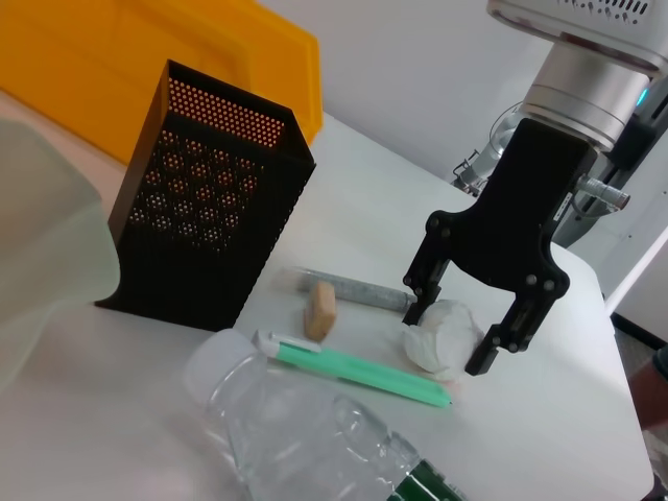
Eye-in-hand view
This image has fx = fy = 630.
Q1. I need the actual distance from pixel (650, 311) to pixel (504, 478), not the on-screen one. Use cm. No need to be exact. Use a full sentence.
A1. Between pixel (650, 311) and pixel (504, 478), the distance is 279cm.

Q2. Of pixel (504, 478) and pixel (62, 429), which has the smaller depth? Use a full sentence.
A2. Between pixel (62, 429) and pixel (504, 478), the nearer to the camera turns out to be pixel (62, 429).

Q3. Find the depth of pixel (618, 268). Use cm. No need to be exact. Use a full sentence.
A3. Pixel (618, 268) is at a depth of 197cm.

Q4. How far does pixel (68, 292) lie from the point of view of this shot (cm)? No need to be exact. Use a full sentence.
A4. From the lens, pixel (68, 292) is about 24cm away.

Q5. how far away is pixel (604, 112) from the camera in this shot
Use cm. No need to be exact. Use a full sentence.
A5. The distance between the camera and pixel (604, 112) comes out to 34cm.

